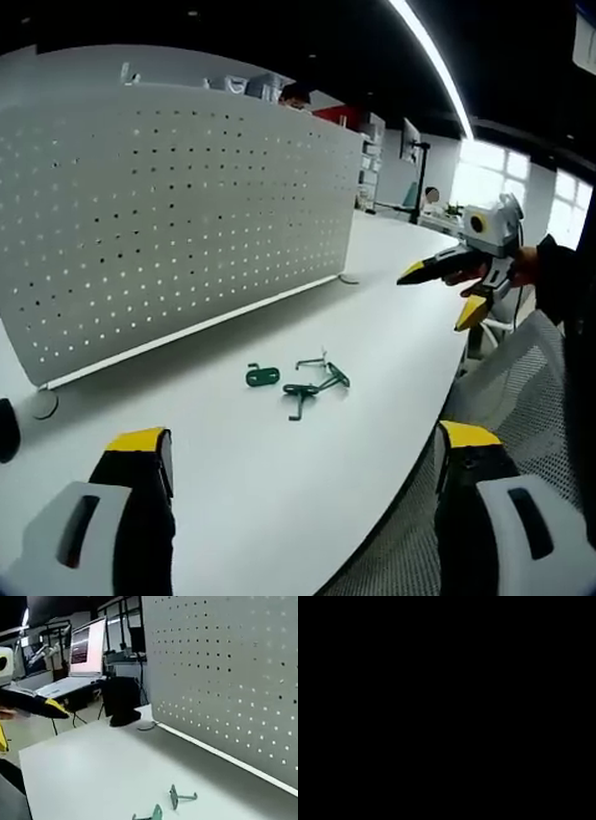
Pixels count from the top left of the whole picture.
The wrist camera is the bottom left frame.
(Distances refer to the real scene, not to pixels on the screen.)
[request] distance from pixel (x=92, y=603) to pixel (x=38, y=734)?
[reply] From pixel (x=92, y=603) to pixel (x=38, y=734) it is 269 cm.
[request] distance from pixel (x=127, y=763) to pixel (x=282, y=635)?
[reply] From pixel (x=127, y=763) to pixel (x=282, y=635) it is 37 cm.
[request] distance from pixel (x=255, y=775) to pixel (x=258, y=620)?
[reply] From pixel (x=255, y=775) to pixel (x=258, y=620) it is 27 cm.
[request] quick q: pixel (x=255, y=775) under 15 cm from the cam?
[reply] No
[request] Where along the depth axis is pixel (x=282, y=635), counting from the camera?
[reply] The estimated depth of pixel (x=282, y=635) from the camera is 27 cm.
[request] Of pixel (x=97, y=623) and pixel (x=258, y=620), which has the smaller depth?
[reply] Out of pixel (x=97, y=623) and pixel (x=258, y=620), closest to the camera is pixel (x=258, y=620).
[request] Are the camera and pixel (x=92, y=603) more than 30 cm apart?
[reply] Yes
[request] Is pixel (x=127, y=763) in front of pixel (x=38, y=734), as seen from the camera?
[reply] Yes
